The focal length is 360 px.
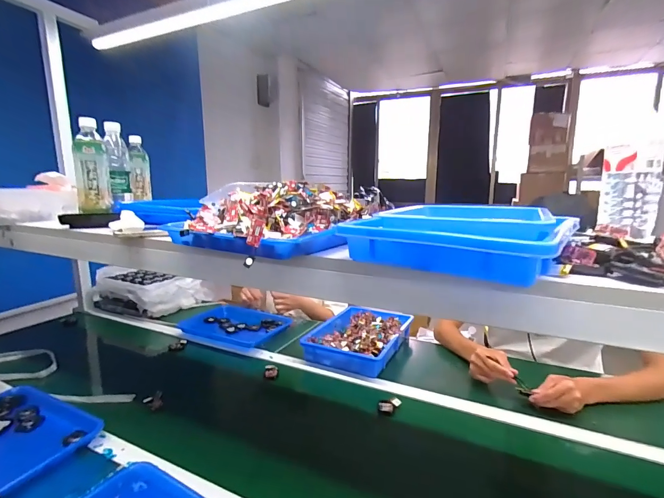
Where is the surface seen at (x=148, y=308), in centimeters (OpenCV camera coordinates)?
(-63.8, 20.8, 123.2)

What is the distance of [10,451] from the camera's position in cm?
68.7

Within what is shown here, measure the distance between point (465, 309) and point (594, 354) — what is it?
84.9 centimetres

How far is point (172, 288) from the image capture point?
1316mm

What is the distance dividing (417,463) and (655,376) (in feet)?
1.987

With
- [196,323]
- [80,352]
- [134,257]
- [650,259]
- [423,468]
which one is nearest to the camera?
[650,259]

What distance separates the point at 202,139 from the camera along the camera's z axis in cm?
228.2

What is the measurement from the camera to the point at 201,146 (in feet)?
7.489

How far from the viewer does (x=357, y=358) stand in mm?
928

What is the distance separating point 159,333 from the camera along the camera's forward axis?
1242 millimetres

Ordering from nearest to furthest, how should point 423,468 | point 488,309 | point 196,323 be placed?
point 488,309, point 423,468, point 196,323

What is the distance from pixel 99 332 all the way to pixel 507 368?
143.9 cm

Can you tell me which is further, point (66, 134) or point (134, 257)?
point (66, 134)

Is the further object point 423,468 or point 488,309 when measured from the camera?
point 423,468

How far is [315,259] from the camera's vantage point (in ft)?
1.443

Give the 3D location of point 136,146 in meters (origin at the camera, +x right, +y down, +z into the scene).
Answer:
(-0.524, -0.275, 0.953)

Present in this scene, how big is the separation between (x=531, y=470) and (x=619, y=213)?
0.846 m

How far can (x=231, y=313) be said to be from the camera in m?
1.271

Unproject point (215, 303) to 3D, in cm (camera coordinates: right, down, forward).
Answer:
(-47.4, 21.9, 144.0)

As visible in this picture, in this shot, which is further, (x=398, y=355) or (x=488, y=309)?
(x=398, y=355)

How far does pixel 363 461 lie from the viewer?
0.713m

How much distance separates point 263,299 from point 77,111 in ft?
3.187

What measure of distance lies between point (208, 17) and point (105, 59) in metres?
0.504
